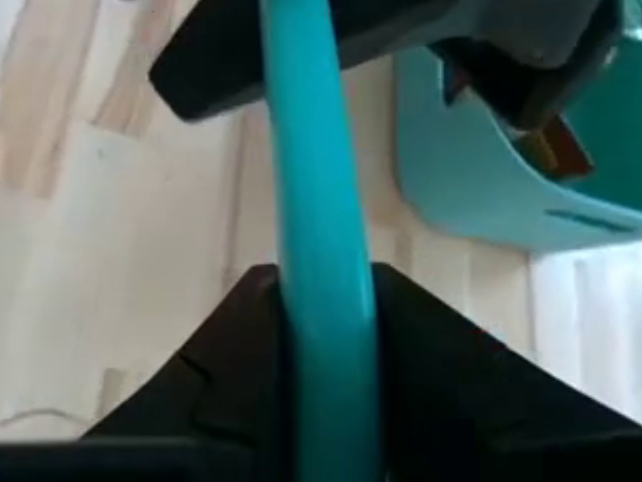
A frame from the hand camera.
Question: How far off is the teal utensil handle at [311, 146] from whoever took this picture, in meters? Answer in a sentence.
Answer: The distance from the camera to the teal utensil handle at [311, 146] is 0.088m.

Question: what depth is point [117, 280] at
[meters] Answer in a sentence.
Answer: Point [117, 280] has a depth from the camera of 0.359m.

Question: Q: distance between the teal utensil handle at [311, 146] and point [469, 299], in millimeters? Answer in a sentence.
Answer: A straight line from the teal utensil handle at [311, 146] to point [469, 299] would be 383mm long.

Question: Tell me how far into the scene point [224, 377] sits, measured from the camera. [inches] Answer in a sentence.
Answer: Looking through the camera, point [224, 377] is about 2.7in away.

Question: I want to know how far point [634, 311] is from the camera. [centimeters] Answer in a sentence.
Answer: Point [634, 311] appears at a camera distance of 51.5cm.

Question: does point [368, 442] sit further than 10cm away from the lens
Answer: no

